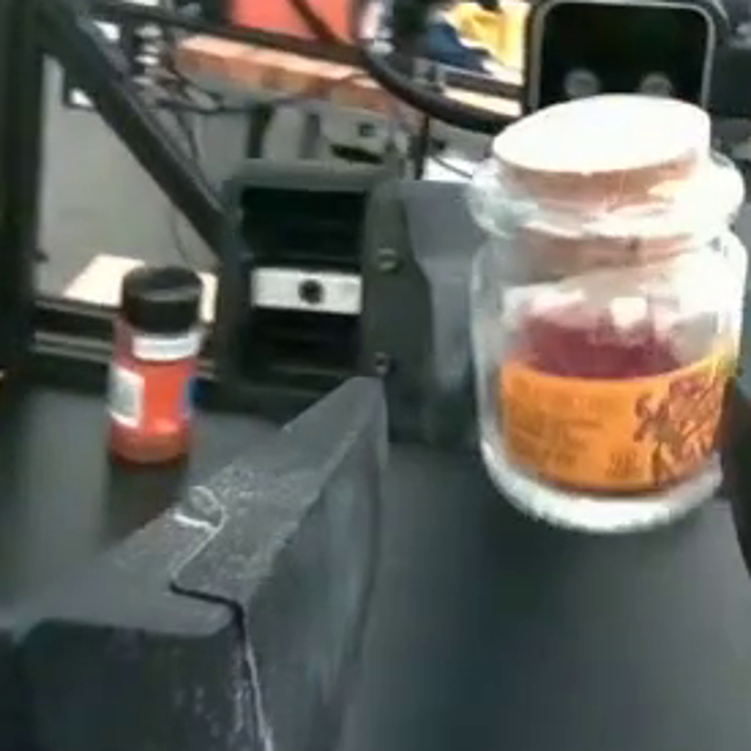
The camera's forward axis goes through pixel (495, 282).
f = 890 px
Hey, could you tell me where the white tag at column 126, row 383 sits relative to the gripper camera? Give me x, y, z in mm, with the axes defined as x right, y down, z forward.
-195, 62, 479
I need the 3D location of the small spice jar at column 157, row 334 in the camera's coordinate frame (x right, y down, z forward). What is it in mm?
-174, 34, 466
